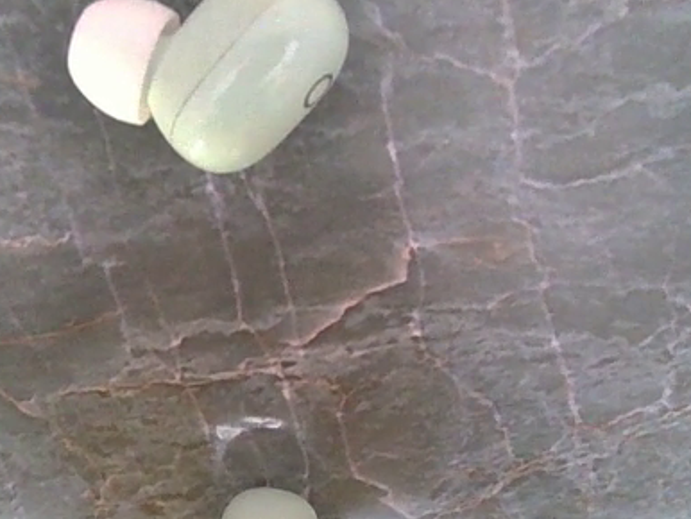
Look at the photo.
### How far away does the point at column 546, row 467 sit from the point where this was shot in cm? A rough figure will do.
10

### please estimate depth for the point at column 244, row 4
(in cm) A rough figure will do.
7

### Give me the range from the camera to the point at column 147, row 433. (in cm) A rough figure will do.
9

### Can you tell how far the point at column 425, row 233 is from the camera in cm? A rough figure will do.
9

### What is the depth value of the point at column 247, row 317 in cm? A rough figure will do.
9

